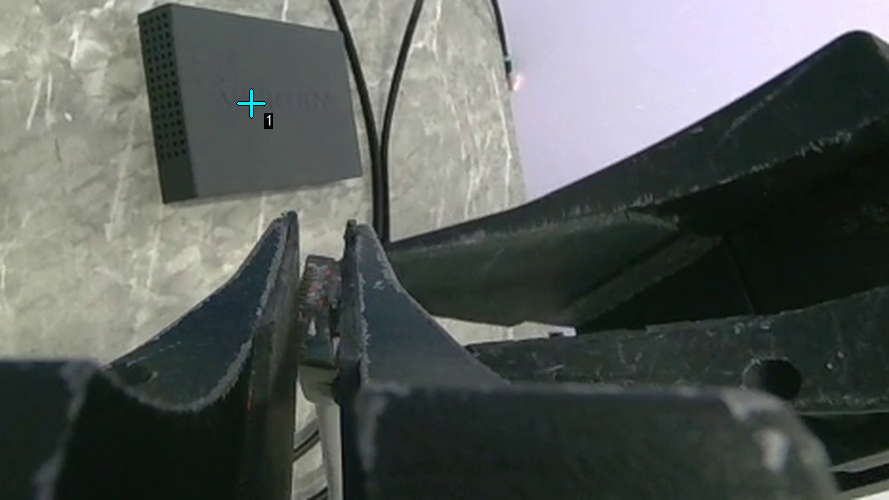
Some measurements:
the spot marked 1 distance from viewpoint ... 41.5 centimetres
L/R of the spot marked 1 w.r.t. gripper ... Left
